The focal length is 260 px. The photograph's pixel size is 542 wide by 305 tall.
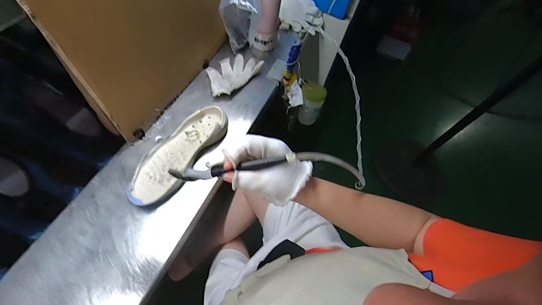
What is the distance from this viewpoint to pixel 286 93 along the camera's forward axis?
82.7 cm

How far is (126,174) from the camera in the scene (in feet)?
1.89

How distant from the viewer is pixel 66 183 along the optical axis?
0.60 metres

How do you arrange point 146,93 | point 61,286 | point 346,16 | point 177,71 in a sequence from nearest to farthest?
point 61,286, point 146,93, point 177,71, point 346,16

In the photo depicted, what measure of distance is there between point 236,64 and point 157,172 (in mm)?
404

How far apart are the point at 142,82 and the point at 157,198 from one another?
256 millimetres

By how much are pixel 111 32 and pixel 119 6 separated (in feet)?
0.15

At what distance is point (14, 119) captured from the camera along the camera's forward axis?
657 mm

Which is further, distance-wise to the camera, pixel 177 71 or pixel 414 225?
pixel 177 71

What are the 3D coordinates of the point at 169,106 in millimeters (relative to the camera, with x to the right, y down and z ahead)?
(-268, -122, 684)

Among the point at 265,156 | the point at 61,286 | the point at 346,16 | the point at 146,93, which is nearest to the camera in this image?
the point at 265,156

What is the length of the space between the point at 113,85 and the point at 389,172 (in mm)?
1966

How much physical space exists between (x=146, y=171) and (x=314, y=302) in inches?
18.45

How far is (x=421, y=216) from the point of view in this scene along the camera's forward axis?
1.236 ft

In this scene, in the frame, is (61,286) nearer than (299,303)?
No

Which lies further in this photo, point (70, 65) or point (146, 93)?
point (146, 93)

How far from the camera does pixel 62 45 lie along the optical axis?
1.227ft

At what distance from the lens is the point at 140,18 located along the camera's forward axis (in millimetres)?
504

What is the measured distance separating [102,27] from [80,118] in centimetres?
31.0

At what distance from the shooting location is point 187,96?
705 millimetres

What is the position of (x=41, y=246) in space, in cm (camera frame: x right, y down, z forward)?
(-43.4, 17.8, 48.9)

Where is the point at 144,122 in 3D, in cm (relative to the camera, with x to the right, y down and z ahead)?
(-30.7, -7.2, 62.4)

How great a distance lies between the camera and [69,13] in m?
0.37
